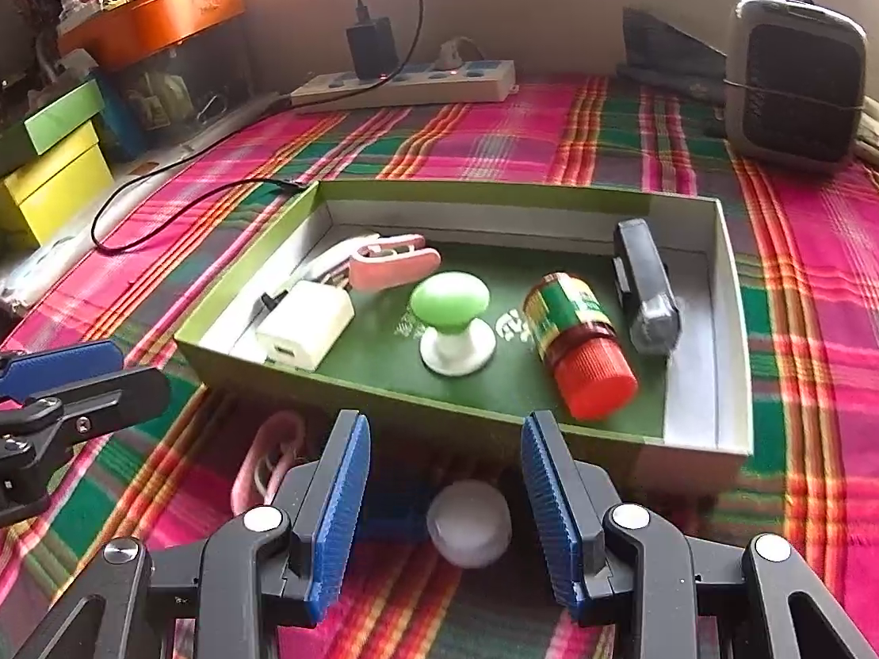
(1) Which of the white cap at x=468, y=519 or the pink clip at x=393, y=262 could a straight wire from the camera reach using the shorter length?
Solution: The white cap
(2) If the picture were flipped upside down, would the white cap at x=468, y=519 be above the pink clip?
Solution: Yes
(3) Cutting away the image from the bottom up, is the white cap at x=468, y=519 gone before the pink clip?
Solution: Yes
